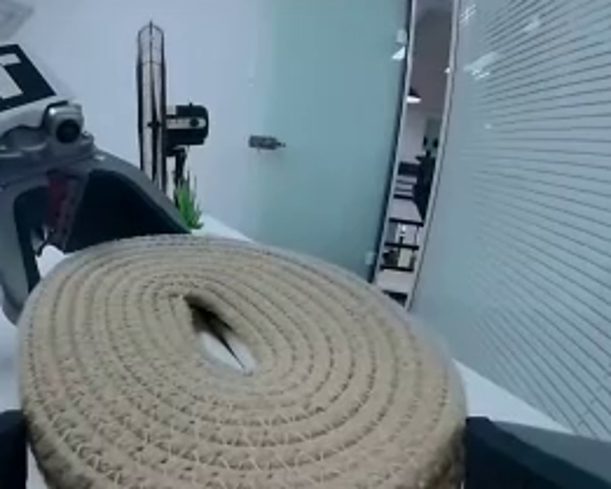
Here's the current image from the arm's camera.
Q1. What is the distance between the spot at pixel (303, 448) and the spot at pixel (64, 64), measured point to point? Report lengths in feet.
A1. 9.6 ft

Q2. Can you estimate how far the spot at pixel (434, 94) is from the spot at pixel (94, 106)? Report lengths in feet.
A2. 7.4 ft

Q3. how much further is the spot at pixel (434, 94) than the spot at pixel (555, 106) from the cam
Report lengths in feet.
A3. 4.5 ft

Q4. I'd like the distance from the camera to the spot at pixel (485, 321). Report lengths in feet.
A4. 3.0 ft

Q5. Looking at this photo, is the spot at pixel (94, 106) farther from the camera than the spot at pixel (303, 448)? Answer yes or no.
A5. yes

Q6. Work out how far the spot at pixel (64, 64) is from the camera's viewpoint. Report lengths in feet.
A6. 6.6 ft

